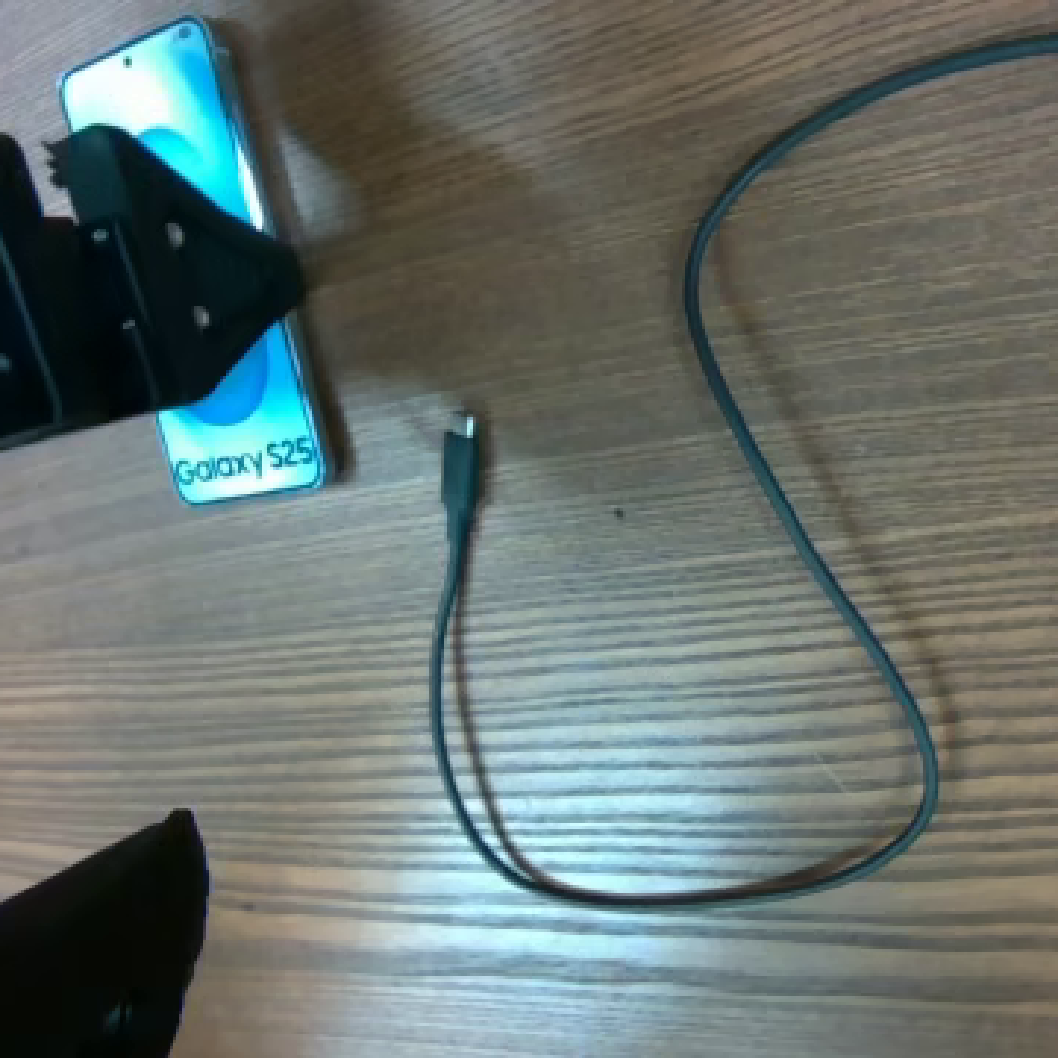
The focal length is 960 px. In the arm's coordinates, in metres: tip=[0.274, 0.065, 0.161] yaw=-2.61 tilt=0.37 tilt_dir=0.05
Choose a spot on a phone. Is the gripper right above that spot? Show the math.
Phone: pixel (154, 89)
Where the gripper would land: (881, 502)
Error right in the picture ≈ -0.224 m
Error up in the picture ≈ 0.112 m
Picture right, in the arm's axes = (cos(yaw), sin(yaw)) = (cos(-2.61), sin(-2.61)) = (-0.862, -0.507)
Picture up, in the arm's axes = (-sin(yaw), cos(yaw)) = (0.507, -0.862)
Move = error right * picture right + error up * picture up = -0.224 * (-0.862, -0.507) + 0.112 * (0.507, -0.862) = (0.250, 0.017) m
Goal = tip + move = (0.274, 0.065) + (0.250, 0.017) = (0.524, 0.082) m
Length of the move = sqrt(0.250^2 + 0.017^2) = 0.251 m
Lined up (within 0.02 m)? 0.251 >= 0.02, so no
